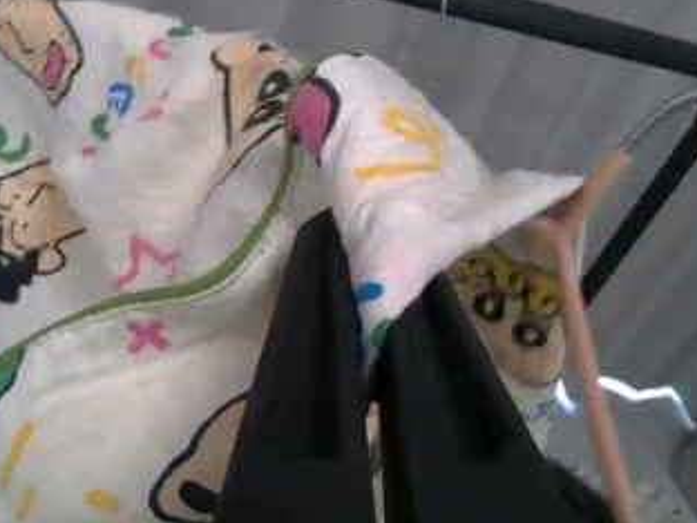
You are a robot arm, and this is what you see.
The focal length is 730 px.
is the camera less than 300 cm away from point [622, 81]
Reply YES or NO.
YES
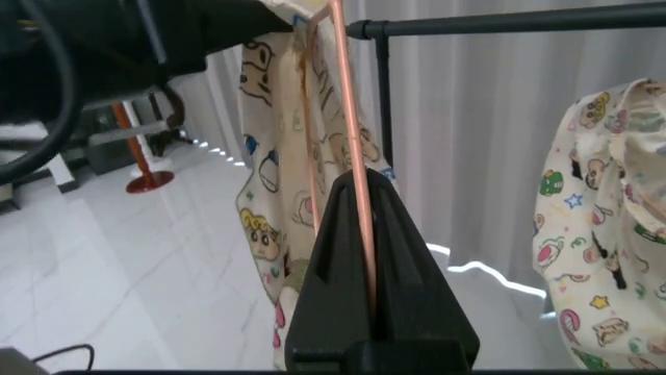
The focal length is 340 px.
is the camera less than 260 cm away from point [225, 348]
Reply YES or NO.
YES
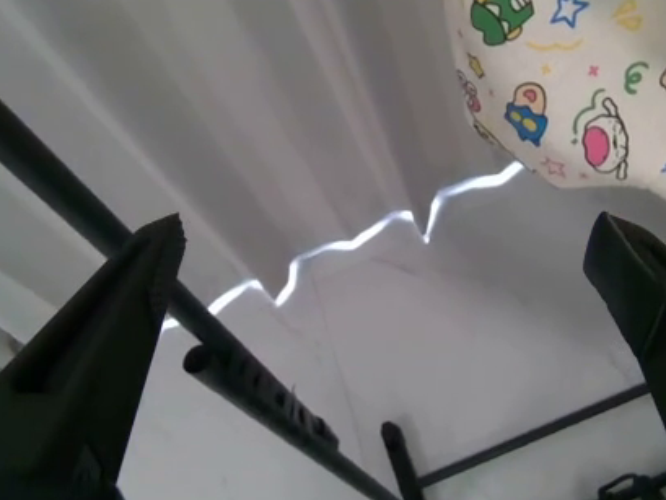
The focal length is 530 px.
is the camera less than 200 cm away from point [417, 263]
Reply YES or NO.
YES
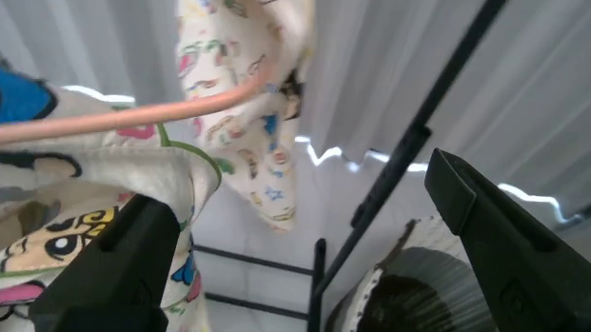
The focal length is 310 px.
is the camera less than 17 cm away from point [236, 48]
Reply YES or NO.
NO
